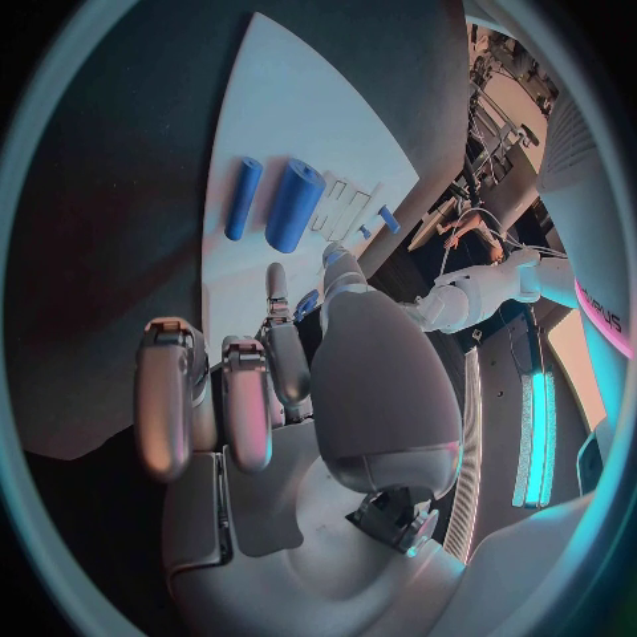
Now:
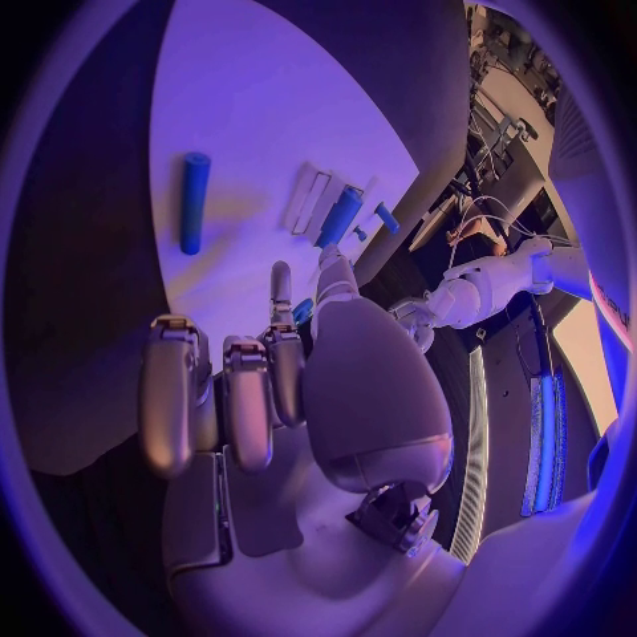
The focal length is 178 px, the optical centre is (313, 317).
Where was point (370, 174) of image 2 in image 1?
[376, 181]
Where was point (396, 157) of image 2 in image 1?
[398, 166]
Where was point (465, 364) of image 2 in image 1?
[460, 364]
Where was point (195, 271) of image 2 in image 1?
[230, 255]
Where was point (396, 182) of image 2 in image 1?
[398, 187]
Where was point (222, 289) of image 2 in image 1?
[248, 274]
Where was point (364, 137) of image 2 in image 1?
[373, 151]
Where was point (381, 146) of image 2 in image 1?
[387, 158]
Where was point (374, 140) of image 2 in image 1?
[382, 153]
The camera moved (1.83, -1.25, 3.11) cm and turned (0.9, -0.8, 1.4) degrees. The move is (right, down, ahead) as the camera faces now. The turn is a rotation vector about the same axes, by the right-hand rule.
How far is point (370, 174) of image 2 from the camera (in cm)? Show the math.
Same point in image 1: (376, 181)
Lens distortion: too large to triangulate
Depth ≈ 18.3 cm
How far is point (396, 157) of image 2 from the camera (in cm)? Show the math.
Same point in image 1: (398, 166)
Lens distortion: too large to triangulate
Depth ≈ 18.5 cm
